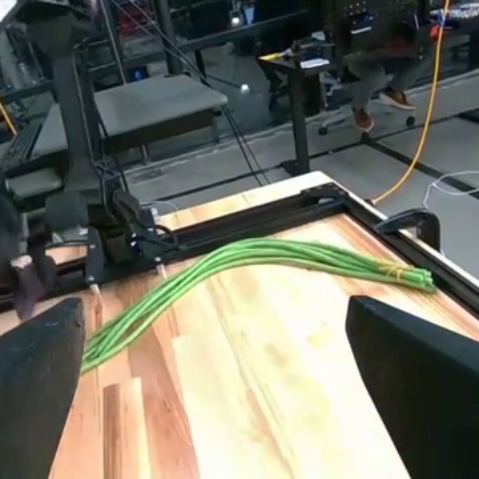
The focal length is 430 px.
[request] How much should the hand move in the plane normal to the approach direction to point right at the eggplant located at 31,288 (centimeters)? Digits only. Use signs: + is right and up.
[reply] (-18.1, -16.6)
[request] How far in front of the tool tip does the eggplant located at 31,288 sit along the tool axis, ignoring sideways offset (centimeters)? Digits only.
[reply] 34.0
